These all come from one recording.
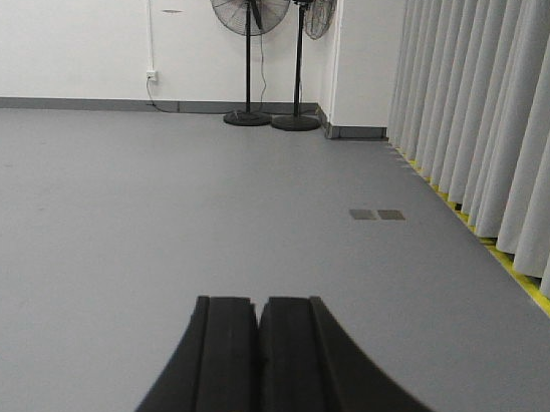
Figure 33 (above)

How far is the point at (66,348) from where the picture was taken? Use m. 1.46 m
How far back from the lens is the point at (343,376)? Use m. 0.10 m
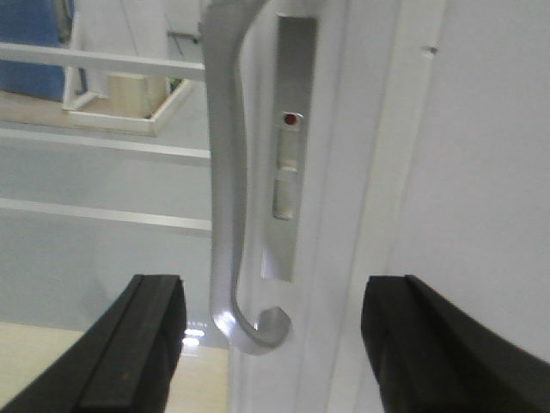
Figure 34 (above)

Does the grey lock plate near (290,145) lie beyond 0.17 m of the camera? yes
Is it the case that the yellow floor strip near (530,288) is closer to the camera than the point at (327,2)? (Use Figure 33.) yes
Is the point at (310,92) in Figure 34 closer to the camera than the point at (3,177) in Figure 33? yes
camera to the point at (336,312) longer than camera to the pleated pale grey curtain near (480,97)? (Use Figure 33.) no
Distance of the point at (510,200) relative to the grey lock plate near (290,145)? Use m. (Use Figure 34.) 0.17 m
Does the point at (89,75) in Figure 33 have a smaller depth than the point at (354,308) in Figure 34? no
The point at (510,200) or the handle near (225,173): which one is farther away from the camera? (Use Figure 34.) the point at (510,200)
